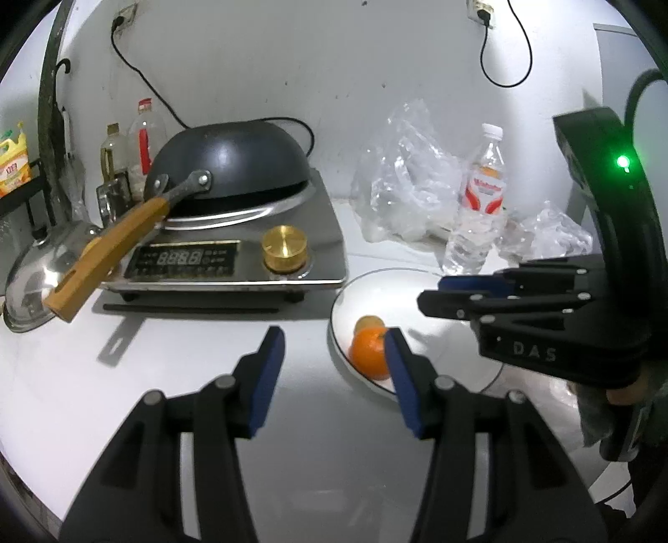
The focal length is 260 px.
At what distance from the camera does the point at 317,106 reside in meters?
0.504

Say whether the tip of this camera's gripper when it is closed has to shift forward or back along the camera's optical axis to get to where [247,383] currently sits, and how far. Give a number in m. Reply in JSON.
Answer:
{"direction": "back", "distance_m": 0.054}

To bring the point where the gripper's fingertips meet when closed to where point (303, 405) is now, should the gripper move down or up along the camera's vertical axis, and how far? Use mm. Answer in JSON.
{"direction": "down", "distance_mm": 73}

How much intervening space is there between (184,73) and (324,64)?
0.344m

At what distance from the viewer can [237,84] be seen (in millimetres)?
451

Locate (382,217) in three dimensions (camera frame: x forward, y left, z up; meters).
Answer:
(0.407, -0.083, 0.085)

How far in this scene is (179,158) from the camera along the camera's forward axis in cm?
28.3

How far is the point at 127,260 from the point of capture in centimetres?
21.3

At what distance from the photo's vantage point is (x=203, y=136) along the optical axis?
29.5 cm

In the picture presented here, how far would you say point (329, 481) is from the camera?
0.427 ft

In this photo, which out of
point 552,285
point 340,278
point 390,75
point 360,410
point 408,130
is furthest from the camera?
point 390,75

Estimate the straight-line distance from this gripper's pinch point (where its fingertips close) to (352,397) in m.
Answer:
0.095

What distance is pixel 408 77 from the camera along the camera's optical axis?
1.537 feet

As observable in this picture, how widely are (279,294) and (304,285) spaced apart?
0.059 m

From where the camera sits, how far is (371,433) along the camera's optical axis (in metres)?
0.164

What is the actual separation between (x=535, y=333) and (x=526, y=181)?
0.847 metres

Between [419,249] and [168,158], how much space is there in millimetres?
426

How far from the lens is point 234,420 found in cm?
6.2

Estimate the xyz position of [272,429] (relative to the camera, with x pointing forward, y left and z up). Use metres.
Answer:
(0.163, 0.045, -0.120)

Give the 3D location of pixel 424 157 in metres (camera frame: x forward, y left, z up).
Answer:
(0.334, -0.136, 0.166)

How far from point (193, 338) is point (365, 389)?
175 mm

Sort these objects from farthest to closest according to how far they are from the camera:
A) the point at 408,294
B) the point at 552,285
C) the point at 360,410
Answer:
the point at 408,294, the point at 360,410, the point at 552,285

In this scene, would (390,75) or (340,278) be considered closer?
(340,278)

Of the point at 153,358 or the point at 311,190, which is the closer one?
the point at 153,358

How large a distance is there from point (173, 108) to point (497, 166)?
69.0 centimetres

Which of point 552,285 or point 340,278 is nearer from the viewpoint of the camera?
point 552,285

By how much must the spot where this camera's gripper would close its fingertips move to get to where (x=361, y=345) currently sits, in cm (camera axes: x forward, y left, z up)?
(5.7, -2.3, -2.2)
